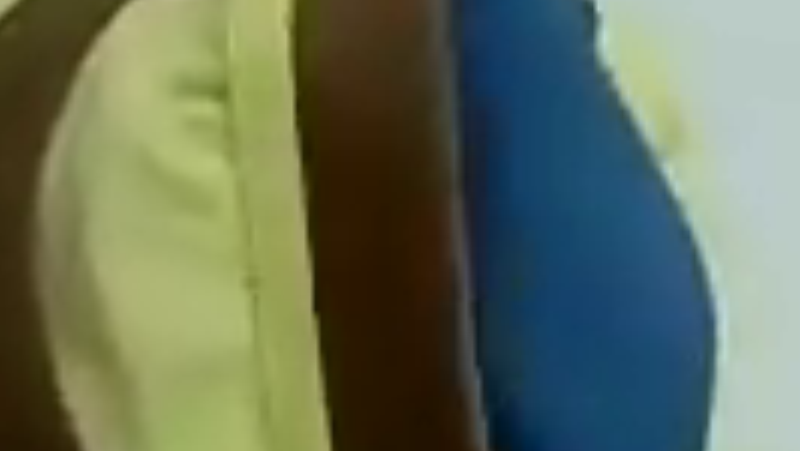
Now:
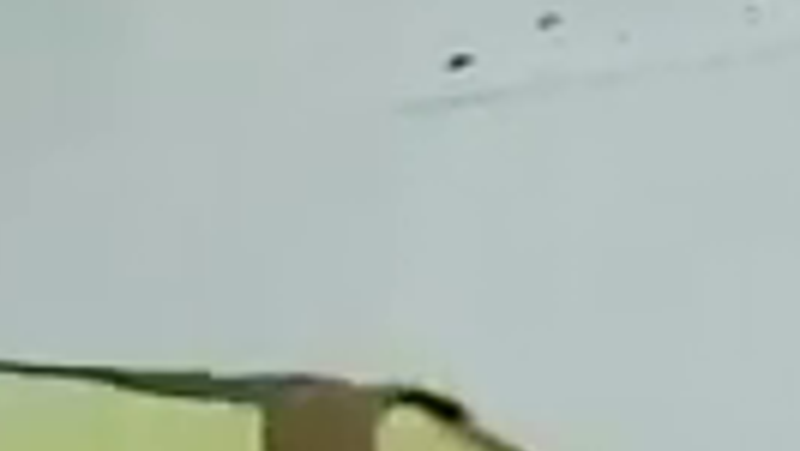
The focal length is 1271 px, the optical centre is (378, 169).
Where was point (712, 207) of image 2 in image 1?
out of view
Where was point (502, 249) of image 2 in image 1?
out of view
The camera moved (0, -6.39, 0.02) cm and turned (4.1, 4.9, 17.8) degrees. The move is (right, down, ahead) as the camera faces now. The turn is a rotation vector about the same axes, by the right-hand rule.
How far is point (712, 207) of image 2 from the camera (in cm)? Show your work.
Same point in image 1: out of view, so can't triangulate
Estimated depth ≈ 30.8 cm
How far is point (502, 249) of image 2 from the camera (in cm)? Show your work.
Same point in image 1: out of view, so can't triangulate
Estimated depth ≈ 32.4 cm
